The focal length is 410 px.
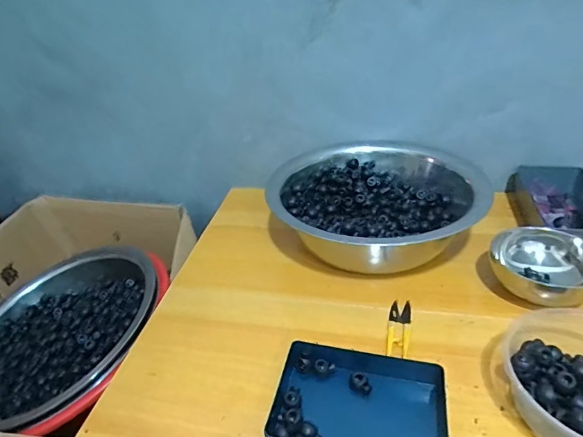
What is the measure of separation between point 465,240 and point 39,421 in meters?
0.599

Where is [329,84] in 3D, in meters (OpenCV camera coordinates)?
(0.057, -0.209, 0.645)

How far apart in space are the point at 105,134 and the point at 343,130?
52.3cm

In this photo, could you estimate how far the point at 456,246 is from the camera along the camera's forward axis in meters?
0.591

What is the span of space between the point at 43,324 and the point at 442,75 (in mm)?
744

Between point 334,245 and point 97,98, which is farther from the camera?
point 97,98

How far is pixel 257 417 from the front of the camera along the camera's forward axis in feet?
1.273

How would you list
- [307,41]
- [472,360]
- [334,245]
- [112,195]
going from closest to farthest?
[472,360]
[334,245]
[307,41]
[112,195]

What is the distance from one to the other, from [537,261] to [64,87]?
0.889 m

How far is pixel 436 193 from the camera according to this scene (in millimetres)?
625

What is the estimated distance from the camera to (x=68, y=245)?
781 mm

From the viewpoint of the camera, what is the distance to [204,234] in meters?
0.657

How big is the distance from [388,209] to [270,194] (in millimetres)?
190

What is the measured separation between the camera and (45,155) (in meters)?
0.858

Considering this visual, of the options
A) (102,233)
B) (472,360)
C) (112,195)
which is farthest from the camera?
(112,195)

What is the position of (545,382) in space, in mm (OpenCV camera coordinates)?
(217, 141, 371)

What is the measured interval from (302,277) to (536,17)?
459mm

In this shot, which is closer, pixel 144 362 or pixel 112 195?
pixel 144 362

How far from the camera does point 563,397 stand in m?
0.361

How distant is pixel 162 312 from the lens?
50.6 cm

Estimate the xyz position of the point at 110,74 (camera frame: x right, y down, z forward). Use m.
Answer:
(-0.358, -0.284, 0.783)

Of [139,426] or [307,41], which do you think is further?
[307,41]

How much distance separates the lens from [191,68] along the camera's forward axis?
2.380 feet
